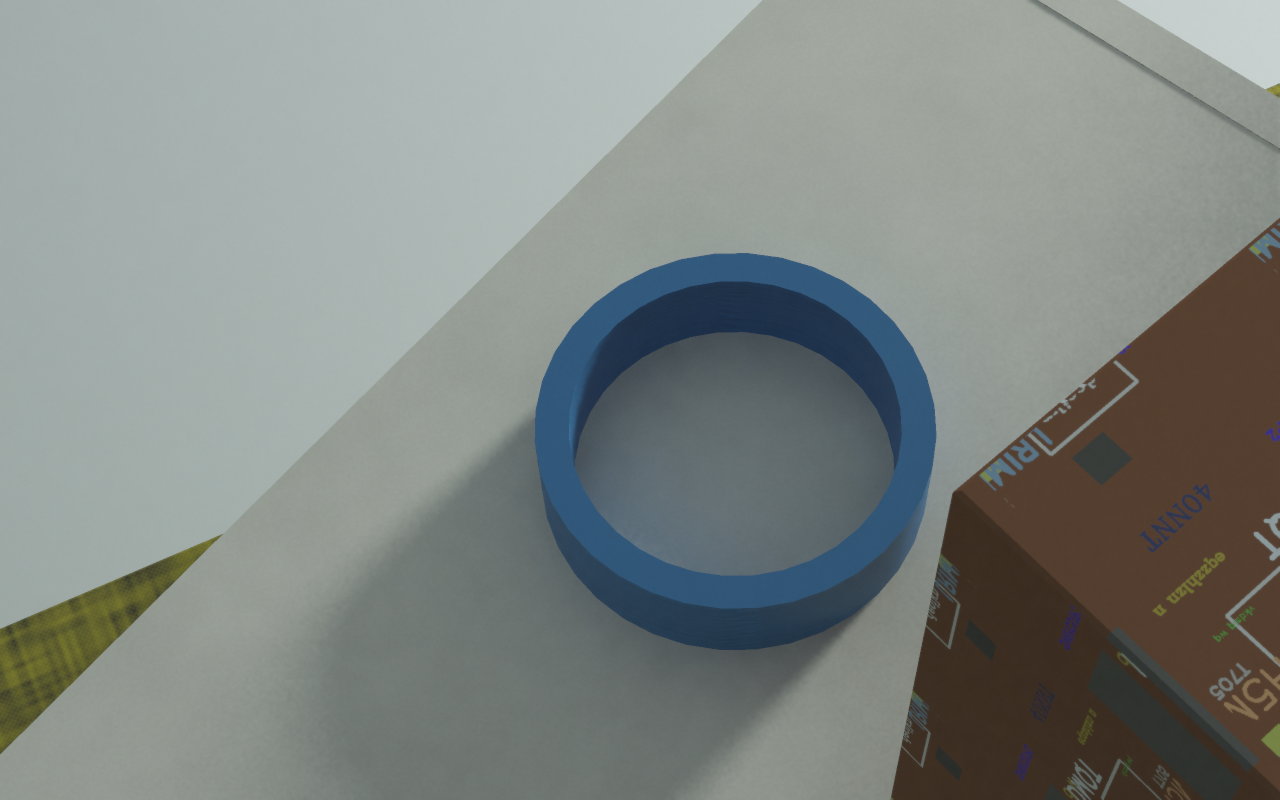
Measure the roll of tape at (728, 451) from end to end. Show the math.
Physical size ≈ 9.0 cm
Edges: (536, 451), (934, 451)
Size in the image = 934 - 536 = 398 px
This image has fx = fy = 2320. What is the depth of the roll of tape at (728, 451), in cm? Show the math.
Depth = focal length · physical size / size in the image = 2320 · 9.0 / 398 = 52.5 cm
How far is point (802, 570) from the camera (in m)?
0.51
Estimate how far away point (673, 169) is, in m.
0.59
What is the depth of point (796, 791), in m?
0.51
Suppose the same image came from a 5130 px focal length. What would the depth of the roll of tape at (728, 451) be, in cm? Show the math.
Depth = focal length · physical size / size in the image = 5130 · 9.0 / 398 = 116.0 cm
